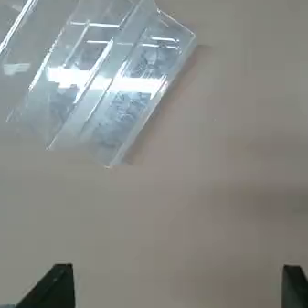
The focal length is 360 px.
### What is the direct line distance between the surface at (x=87, y=124) and the holder near (x=70, y=87)?
A. 173 mm
B. 81 mm
B.

### Quick sanity check: the holder near (x=70, y=87) more than 800 mm out from the camera?
A. Yes
B. No
B.

### Tell me how far into the scene the surface at (x=154, y=236) sits, measured from the camera.
A. 617 mm
B. 393 mm
C. 968 mm
A.

### Note to self: check how much farther the surface at (x=4, y=276) is from the camera than the surface at (x=134, y=59).
A. 99 mm
B. 164 mm
C. 60 mm
D. 270 mm
A.

